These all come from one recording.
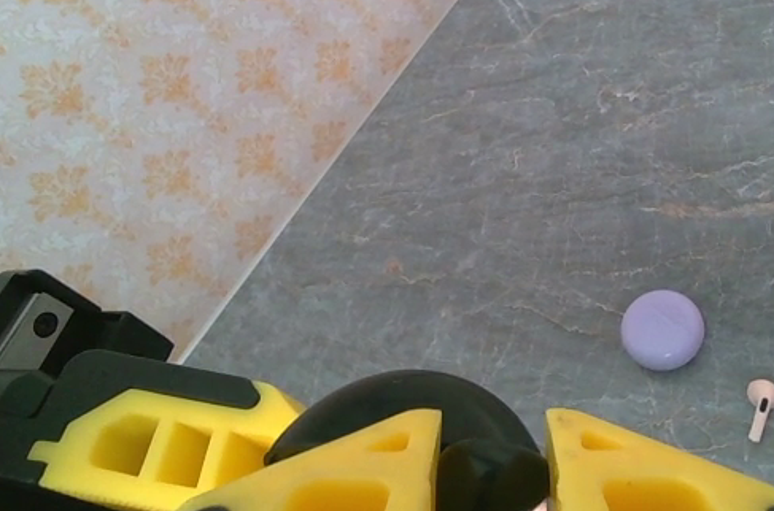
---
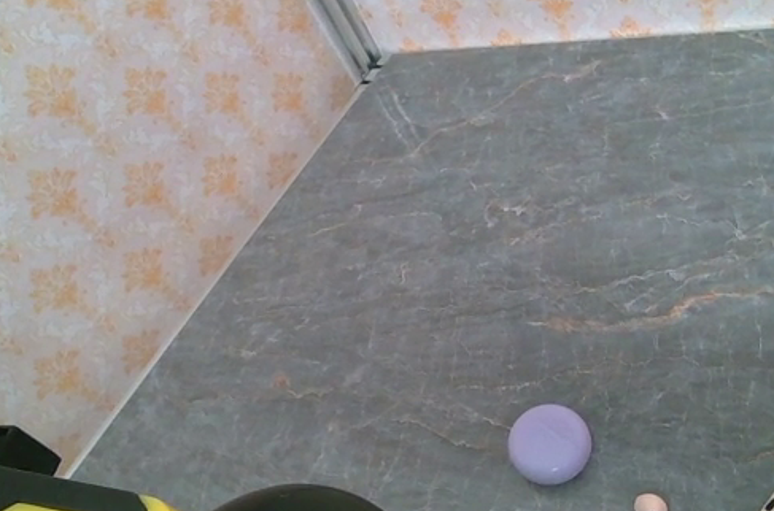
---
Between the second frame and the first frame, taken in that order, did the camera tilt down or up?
Down
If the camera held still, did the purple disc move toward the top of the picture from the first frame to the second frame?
No
